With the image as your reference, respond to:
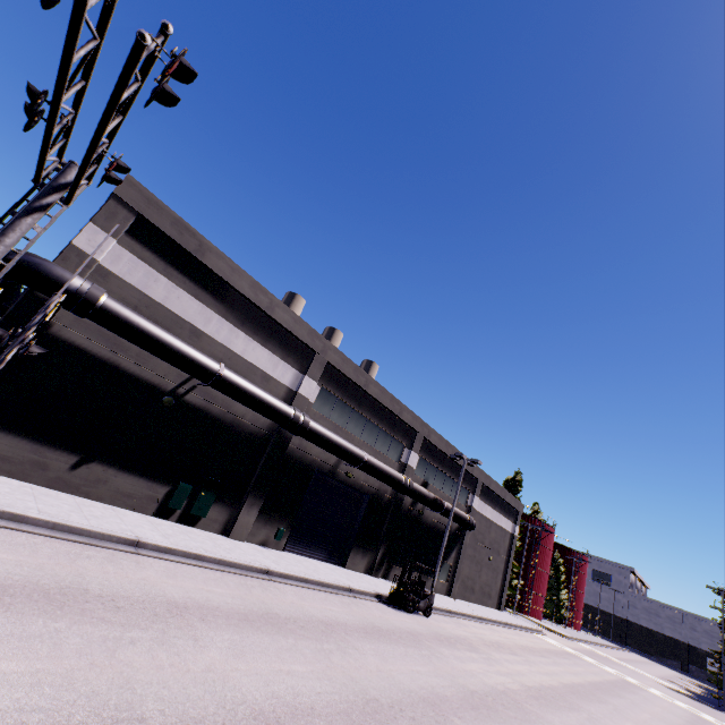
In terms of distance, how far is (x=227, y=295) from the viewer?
16.7m

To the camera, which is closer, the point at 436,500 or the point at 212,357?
the point at 212,357

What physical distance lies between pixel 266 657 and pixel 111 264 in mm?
13656

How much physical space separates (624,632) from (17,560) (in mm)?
110169

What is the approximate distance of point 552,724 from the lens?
10438mm

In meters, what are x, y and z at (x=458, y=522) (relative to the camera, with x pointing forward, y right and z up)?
(28.97, 7.65, -12.81)

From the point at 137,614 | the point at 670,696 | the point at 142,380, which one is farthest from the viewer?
the point at 670,696

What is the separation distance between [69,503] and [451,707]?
1234cm

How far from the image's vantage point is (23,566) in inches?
275

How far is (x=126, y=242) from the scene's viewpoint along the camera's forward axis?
45.6 ft

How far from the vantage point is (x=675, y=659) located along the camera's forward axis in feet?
247

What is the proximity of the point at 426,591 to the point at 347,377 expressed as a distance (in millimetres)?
12290

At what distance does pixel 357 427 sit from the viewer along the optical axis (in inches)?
900

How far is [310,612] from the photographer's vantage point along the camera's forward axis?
38.0 feet

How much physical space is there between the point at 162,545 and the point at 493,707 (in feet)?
34.3

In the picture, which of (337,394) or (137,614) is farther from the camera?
(337,394)

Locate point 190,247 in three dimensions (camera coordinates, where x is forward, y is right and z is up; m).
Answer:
(15.32, -7.25, 4.86)

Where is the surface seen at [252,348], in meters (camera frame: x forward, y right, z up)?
(17.59, -5.36, 0.69)

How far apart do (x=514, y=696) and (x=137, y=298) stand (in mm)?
19169

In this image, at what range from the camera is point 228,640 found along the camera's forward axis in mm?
7426

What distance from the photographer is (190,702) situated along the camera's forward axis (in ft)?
16.8

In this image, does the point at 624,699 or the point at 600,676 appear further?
the point at 600,676

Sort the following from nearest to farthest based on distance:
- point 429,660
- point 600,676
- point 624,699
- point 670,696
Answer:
1. point 429,660
2. point 624,699
3. point 600,676
4. point 670,696
